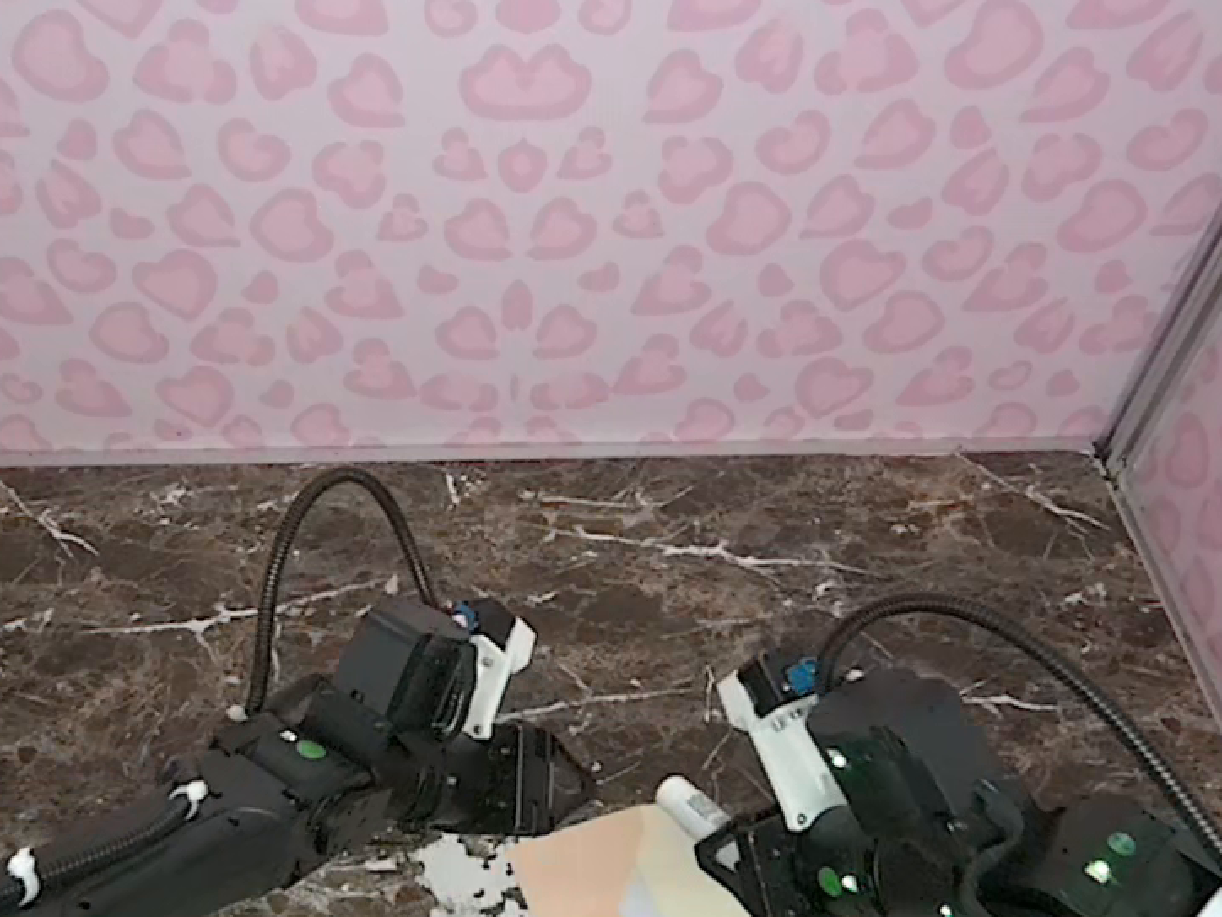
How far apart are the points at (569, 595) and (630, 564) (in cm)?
6.8
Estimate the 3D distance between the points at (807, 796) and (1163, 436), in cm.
76.5
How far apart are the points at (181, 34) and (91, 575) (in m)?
0.469
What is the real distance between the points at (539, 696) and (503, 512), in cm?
21.0
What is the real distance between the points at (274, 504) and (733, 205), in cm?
49.5
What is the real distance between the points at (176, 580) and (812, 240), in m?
0.634
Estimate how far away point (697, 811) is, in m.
0.762
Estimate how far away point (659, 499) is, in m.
1.197
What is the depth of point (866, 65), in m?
0.973
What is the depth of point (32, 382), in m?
1.208
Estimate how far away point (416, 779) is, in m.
0.723
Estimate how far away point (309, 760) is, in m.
0.646
